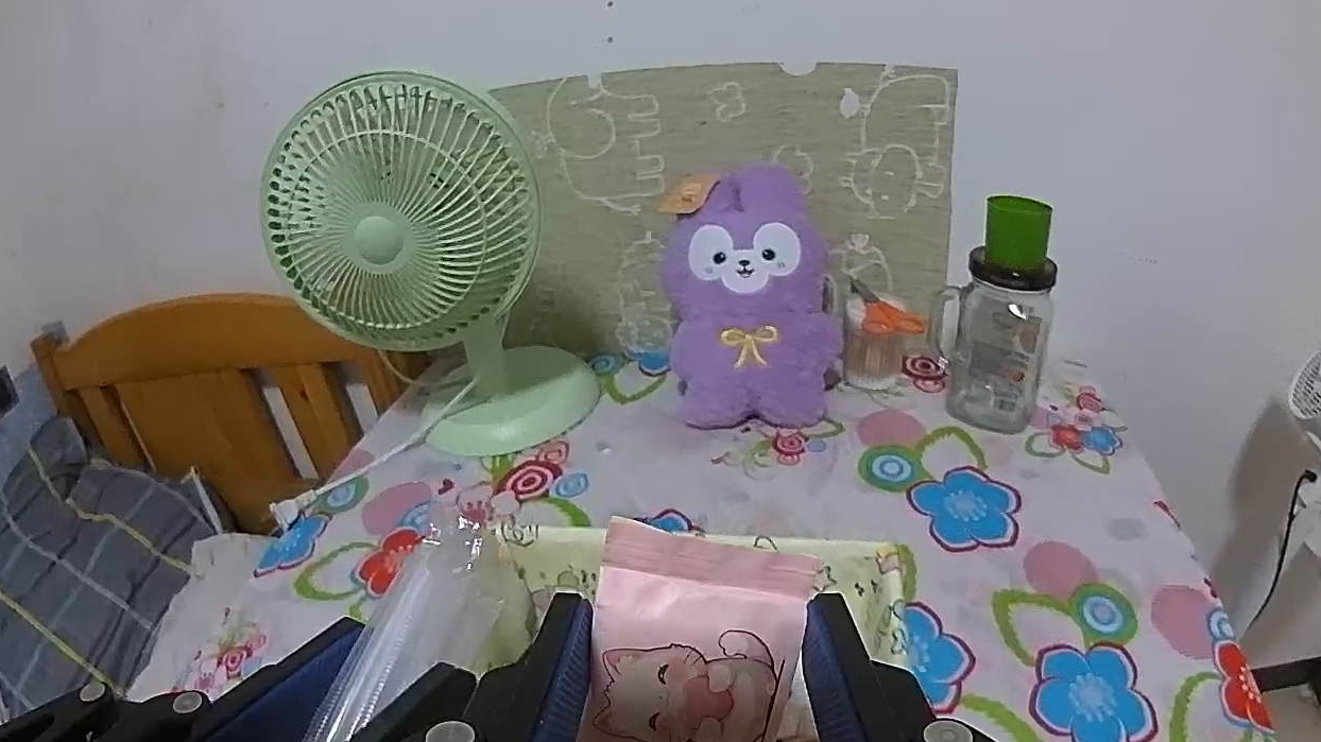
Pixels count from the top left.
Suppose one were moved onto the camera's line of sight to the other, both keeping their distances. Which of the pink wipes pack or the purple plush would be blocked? the purple plush
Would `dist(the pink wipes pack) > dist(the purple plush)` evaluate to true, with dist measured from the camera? no
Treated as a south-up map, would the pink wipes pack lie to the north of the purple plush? yes
